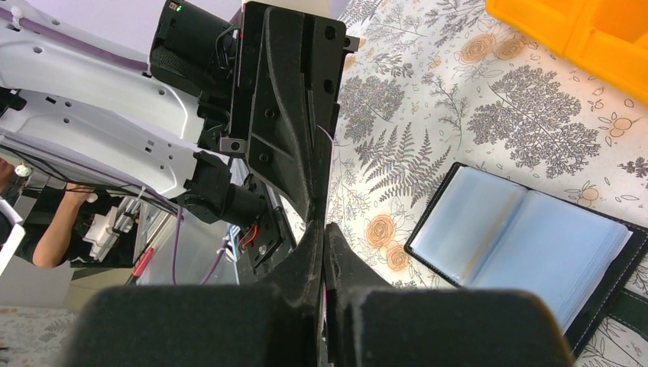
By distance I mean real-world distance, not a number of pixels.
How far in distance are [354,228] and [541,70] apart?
254 millimetres

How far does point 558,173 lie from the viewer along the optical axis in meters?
0.27

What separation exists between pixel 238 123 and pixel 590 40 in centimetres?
26.6

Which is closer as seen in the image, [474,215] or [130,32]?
[474,215]

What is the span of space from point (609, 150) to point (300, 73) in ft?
0.79

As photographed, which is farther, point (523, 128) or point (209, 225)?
point (209, 225)

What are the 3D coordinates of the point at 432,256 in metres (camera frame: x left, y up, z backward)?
(-0.098, -0.064, -0.306)

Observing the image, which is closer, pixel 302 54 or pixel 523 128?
pixel 302 54

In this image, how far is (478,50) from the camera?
1.241 feet

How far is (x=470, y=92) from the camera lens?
0.36 metres

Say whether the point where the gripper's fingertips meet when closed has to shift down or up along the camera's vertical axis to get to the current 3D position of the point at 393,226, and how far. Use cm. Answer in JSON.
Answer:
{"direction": "down", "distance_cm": 2.5}

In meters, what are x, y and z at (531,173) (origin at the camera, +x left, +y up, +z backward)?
(-0.177, 0.012, -0.283)

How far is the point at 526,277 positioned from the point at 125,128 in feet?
1.45

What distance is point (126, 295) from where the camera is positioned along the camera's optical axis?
0.03 m

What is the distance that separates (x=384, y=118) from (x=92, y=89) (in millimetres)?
327

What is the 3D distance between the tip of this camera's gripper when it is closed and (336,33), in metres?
0.12

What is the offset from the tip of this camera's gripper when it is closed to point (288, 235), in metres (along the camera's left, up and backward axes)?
(0.057, -0.054, -0.342)

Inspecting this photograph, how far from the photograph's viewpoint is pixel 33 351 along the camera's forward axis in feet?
6.25

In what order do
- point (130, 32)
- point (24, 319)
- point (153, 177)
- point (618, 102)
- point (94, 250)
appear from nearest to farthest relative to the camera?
point (618, 102) < point (153, 177) < point (130, 32) < point (94, 250) < point (24, 319)

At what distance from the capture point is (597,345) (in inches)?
8.31

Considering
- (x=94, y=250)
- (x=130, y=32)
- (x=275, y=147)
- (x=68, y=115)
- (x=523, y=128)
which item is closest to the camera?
(x=275, y=147)

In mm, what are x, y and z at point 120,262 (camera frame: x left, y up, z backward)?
(889, -323, -1408)

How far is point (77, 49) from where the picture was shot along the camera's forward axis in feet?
0.91

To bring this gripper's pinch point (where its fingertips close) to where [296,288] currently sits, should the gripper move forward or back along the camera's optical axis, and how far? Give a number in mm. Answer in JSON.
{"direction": "back", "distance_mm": 74}

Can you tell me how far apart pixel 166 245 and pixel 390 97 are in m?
0.69

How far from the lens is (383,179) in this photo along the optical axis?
402 mm

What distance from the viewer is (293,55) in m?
0.19
